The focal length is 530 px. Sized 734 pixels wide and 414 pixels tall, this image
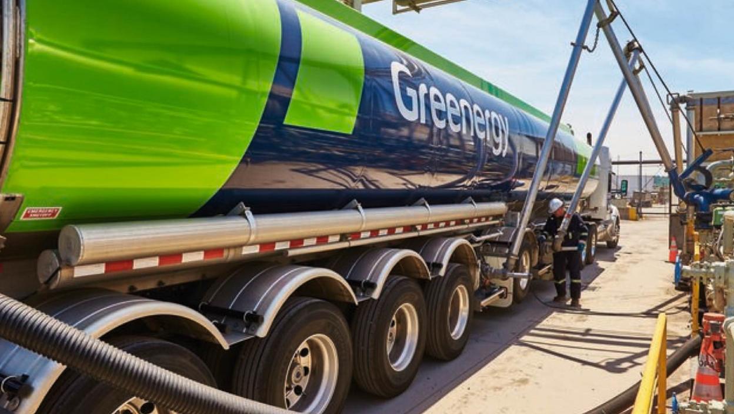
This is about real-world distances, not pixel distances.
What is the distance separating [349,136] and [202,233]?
146cm

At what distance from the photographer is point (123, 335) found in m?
2.49

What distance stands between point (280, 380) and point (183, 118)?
163 cm

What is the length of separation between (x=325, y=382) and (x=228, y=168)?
1.66m

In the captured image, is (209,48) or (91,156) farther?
(209,48)

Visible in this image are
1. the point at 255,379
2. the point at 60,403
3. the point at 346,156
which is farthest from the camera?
the point at 346,156

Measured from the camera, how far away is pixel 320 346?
363 cm

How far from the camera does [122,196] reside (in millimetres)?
2492

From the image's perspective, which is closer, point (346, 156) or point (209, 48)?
point (209, 48)

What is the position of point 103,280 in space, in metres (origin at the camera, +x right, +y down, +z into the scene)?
(-1.28, 0.36, 2.59)

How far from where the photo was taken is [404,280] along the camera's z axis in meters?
4.57

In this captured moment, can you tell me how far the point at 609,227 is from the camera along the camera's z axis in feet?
49.2

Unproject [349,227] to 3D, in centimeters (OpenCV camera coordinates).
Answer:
(-13, 15, 393)

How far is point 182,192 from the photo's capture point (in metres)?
2.76

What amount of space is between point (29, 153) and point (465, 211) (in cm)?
457

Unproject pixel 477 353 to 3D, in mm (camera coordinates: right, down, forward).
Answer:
(1186, 1571, 5723)

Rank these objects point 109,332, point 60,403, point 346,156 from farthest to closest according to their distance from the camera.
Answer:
point 346,156 > point 109,332 > point 60,403

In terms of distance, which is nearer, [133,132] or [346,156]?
[133,132]

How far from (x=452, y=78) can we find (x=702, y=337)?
3575mm

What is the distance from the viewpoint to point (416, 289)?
15.5 ft

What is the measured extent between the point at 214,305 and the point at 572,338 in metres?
4.69

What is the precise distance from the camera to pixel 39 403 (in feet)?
6.43

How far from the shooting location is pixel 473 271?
19.8ft
